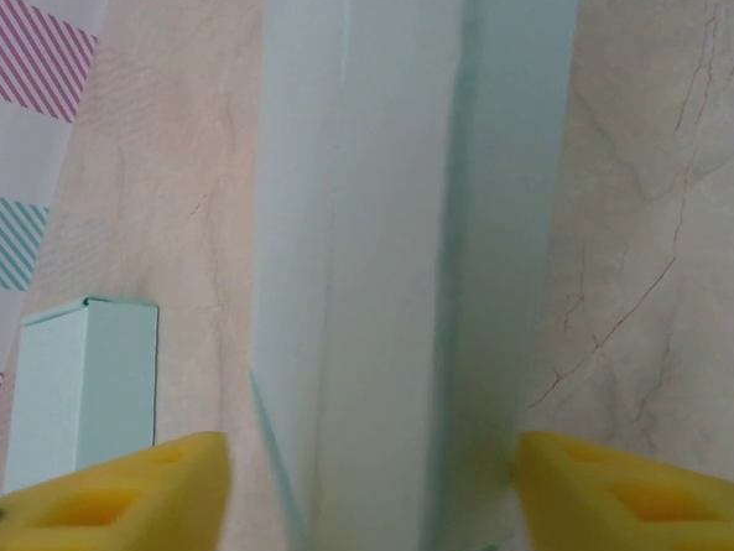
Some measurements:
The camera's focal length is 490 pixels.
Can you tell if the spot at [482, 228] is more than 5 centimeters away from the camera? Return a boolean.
True
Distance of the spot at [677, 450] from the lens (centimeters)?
About 12.1 centimeters.
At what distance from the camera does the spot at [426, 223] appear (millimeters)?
About 78 millimeters.
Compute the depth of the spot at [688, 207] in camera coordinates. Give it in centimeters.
About 12.7 centimeters.
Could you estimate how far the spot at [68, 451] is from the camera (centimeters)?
About 24.9 centimeters.
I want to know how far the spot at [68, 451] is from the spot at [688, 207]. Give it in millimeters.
About 290 millimeters.
